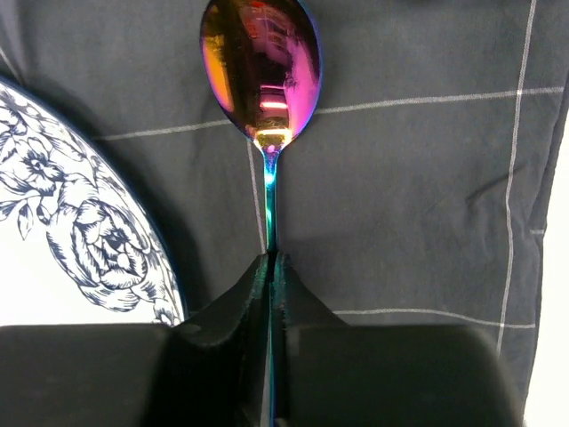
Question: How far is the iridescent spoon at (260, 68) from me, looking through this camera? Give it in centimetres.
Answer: From the lens, the iridescent spoon at (260, 68) is about 11.2 centimetres away.

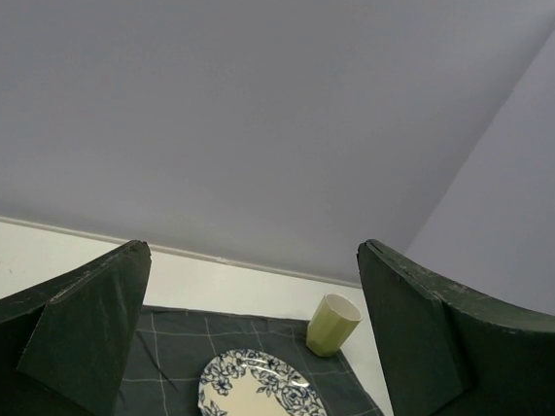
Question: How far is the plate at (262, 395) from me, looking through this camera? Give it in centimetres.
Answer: From the lens, the plate at (262, 395) is about 60.1 centimetres away.

